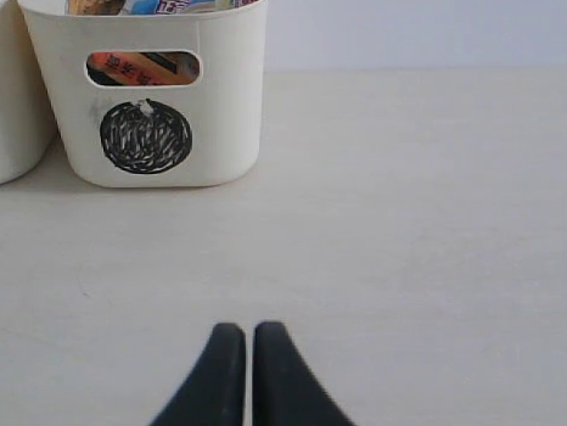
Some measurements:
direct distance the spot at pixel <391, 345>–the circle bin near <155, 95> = 23 centimetres
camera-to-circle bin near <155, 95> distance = 41 centimetres
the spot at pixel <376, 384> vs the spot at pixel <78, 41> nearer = the spot at pixel <376, 384>
